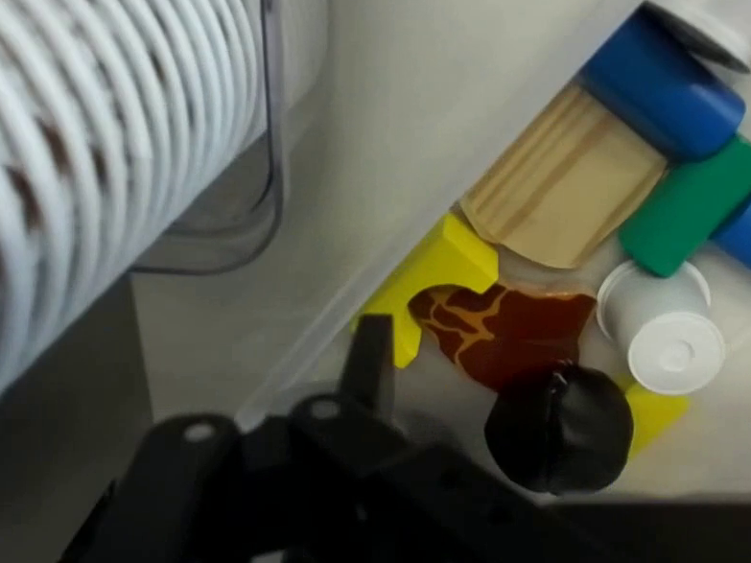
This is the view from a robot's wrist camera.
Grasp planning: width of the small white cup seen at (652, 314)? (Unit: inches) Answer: 1.5 inches
